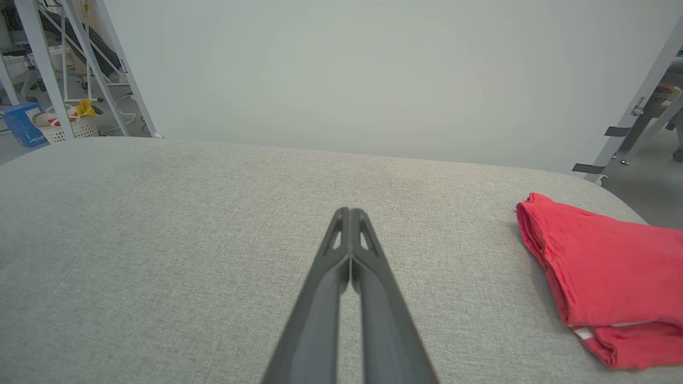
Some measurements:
Q: Determine whether the surface at <513, 208> is positioned at a distance of less than 17 cm from the camera. Answer in JSON.
A: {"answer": false}
Q: nearer the camera? the surface at <50, 313> or the surface at <587, 85>
Answer in JSON.
A: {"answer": "surface at <50, 313>"}
Q: Tell me the distance from the viewpoint to the surface at <314, 207>. (Unit: centimeters) Answer in JSON.
A: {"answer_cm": 32.2}
Q: the depth at the surface at <341, 201>? (Unit: centimeters) Answer in JSON.
A: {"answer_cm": 33.1}
Q: How far does the camera sit from the surface at <239, 219>? (Unit: centimeters) Answer in JSON.
A: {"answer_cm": 30.2}
